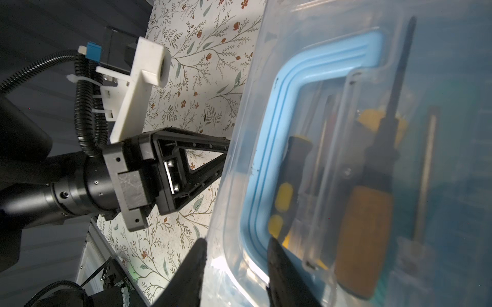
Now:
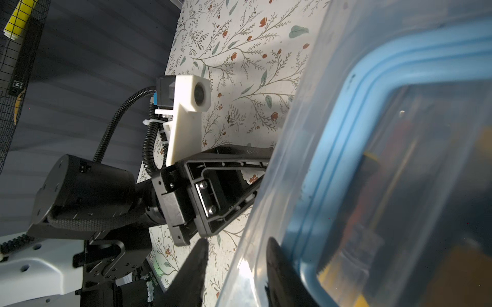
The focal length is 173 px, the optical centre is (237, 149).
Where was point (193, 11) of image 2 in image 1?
[166, 9]
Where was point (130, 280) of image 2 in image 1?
[101, 288]
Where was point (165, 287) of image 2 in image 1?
[142, 290]
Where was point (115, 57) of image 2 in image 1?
hidden
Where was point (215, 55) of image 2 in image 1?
[190, 54]
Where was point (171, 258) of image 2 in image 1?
[148, 260]
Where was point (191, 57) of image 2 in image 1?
hidden
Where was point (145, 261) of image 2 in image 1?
[119, 267]
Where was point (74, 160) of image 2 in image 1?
moved
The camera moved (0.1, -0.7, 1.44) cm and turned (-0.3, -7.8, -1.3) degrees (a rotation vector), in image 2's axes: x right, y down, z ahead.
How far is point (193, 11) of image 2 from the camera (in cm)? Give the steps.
In image 1: (166, 9)
Lens distortion: small, but non-square pixels can throw off triangulation
Depth by eye: about 49.7 cm
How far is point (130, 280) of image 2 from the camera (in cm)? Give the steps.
In image 1: (101, 288)
Lens distortion: small, but non-square pixels can throw off triangulation
Depth by eye: about 43.3 cm
